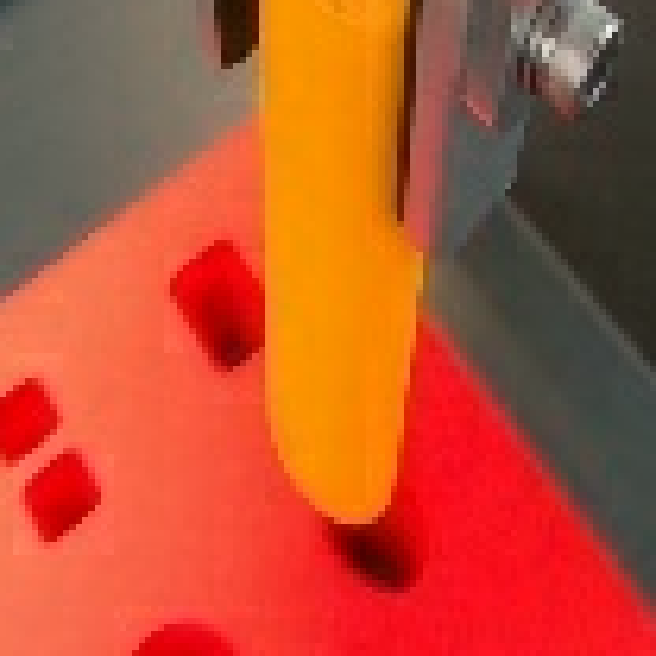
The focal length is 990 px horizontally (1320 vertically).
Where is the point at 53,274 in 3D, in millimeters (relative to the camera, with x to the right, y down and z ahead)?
(-92, -14, 328)

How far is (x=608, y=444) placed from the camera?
358 millimetres

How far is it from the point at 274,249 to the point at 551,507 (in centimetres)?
15.9

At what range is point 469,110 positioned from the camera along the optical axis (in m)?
0.124

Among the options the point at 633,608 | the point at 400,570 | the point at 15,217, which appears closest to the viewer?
the point at 633,608

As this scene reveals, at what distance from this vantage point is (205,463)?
0.980 feet

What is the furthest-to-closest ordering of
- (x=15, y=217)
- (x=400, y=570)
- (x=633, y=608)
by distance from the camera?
(x=15, y=217)
(x=400, y=570)
(x=633, y=608)

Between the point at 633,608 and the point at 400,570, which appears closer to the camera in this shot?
the point at 633,608

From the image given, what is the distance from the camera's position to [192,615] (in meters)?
0.278

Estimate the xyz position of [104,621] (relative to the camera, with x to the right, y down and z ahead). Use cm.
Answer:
(-6.3, 6.2, 27.7)

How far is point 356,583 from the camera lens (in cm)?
28.3

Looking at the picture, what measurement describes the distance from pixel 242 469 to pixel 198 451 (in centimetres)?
1.4

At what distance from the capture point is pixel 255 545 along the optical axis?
0.944 feet

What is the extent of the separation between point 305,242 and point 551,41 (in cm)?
5.3

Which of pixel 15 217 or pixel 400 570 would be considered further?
pixel 15 217

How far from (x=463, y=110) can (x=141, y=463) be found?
19.5cm

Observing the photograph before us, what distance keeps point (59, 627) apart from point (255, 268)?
108 millimetres

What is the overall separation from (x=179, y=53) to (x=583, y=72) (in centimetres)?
34.8

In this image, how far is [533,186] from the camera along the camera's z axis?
0.393 metres

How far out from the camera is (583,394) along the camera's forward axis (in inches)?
14.46

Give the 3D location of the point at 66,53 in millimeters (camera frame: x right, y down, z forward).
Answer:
(-118, -93, 439)

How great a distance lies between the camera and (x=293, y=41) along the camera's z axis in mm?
132
